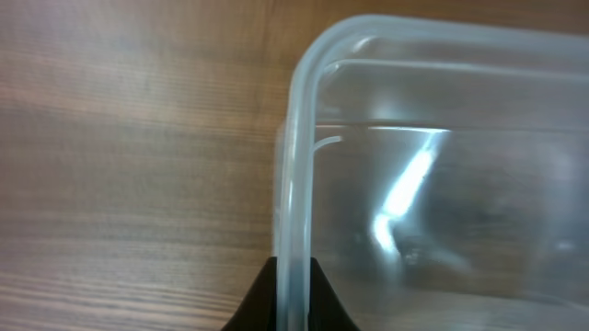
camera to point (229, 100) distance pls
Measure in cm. 20.5
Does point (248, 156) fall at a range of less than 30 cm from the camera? Yes.
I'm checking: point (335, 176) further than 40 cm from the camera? No.
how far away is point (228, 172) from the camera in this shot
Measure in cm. 21.2
